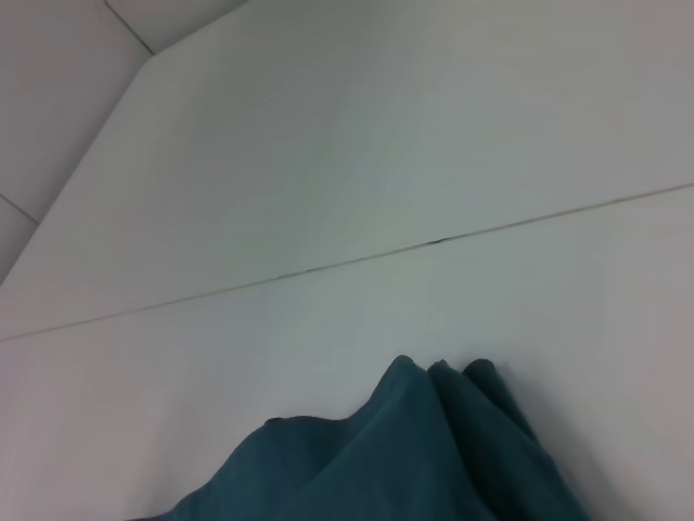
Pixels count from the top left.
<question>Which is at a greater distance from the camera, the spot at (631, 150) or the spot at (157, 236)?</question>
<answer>The spot at (157, 236)</answer>
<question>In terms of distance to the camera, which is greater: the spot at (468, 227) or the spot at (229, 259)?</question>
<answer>The spot at (229, 259)</answer>
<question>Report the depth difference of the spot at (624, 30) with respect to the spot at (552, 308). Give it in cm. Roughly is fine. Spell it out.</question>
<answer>Eleven centimetres</answer>
